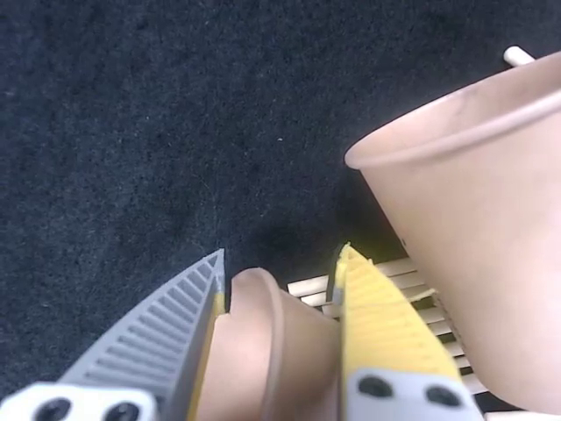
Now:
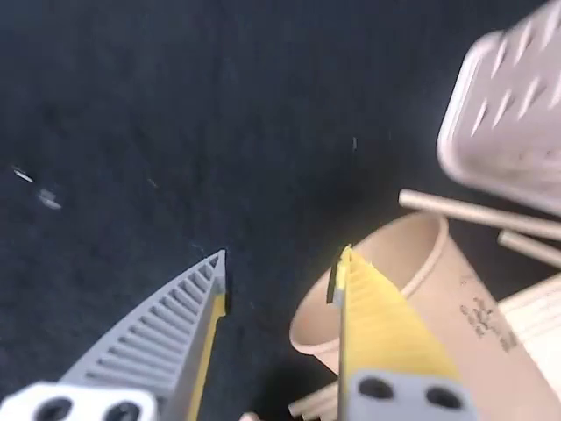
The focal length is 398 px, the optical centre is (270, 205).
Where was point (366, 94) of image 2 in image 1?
out of view
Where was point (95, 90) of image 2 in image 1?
out of view
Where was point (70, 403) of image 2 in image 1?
on the gripper
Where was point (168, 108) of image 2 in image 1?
out of view
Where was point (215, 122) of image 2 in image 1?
out of view
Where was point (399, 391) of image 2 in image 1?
on the gripper
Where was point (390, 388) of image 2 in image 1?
on the gripper
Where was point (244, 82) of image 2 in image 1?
out of view
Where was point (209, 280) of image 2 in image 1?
on the gripper
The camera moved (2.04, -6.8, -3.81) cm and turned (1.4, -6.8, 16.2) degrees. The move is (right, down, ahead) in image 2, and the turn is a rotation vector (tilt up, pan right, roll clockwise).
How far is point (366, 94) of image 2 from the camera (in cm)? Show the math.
Same point in image 1: out of view, so can't triangulate
Depth ≈ 18.3 cm
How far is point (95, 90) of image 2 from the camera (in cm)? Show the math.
Same point in image 1: out of view, so can't triangulate
Depth ≈ 18.7 cm
